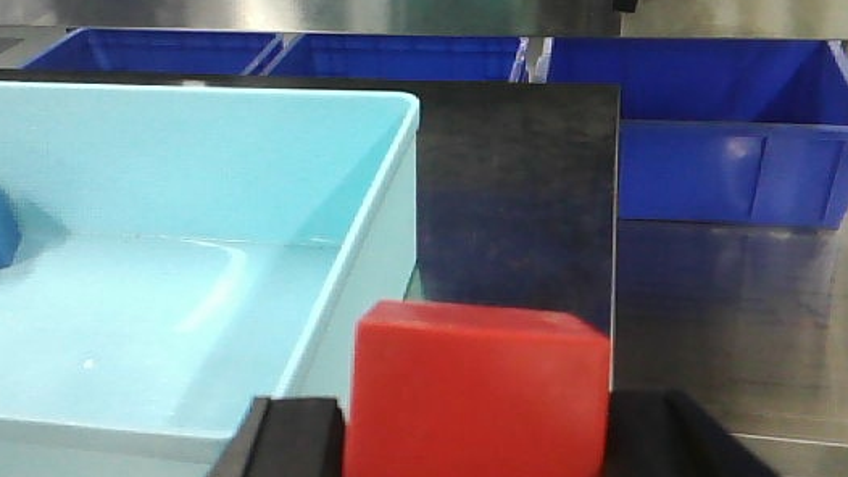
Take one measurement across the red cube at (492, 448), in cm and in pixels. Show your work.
Real size ≈ 3.3 cm
Opposite edges: (347, 440), (601, 454)
Size in the image = √((601 - 347)² + (454 - 440)²) = 254 px
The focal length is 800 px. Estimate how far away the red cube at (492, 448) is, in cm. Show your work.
Depth = focal length × real size / size in the image = 800 × 3.3 / 254 = 10.4 cm
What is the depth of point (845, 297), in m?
0.992
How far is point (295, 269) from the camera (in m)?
0.455
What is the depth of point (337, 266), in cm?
30.1
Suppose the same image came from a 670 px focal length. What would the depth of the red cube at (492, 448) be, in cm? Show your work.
Depth = focal length × real size / size in the image = 670 × 3.3 / 254 = 8.7 cm
